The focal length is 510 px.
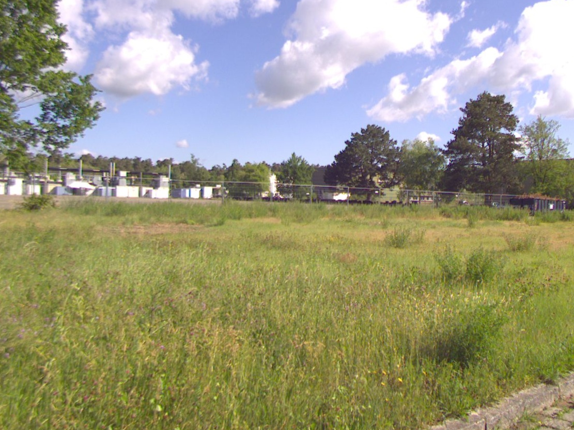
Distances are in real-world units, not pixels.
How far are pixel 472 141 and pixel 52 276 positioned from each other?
78.3 m

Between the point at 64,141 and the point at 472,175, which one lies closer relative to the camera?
the point at 64,141

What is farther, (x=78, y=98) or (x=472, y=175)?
(x=472, y=175)

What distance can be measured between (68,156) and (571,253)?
67.4 feet

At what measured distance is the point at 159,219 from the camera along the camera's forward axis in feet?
69.8

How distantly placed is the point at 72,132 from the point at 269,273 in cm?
2063

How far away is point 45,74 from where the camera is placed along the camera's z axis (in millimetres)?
20716

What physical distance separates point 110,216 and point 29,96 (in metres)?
7.42

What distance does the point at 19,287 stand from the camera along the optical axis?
18.5 ft

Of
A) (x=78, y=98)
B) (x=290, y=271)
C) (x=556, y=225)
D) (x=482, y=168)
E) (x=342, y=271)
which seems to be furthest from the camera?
(x=482, y=168)

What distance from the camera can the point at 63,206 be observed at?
78.2ft

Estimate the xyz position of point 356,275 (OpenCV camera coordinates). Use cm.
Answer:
(115, 95, 842)

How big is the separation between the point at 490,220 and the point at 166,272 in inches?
903

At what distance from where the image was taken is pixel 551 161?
238 ft

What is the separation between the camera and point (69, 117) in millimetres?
23488

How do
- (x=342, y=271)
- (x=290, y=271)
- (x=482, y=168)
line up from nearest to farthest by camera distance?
1. (x=290, y=271)
2. (x=342, y=271)
3. (x=482, y=168)

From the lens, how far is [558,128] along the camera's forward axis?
247 ft

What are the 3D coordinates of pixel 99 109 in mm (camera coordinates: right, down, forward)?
(-8558, -4689, 24222)

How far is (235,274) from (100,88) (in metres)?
20.2

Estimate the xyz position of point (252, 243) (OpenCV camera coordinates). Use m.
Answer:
(-0.83, 0.69, 13.09)

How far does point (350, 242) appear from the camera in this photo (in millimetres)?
14523

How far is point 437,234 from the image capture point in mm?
18310

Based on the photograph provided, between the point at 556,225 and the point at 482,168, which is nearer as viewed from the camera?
the point at 556,225
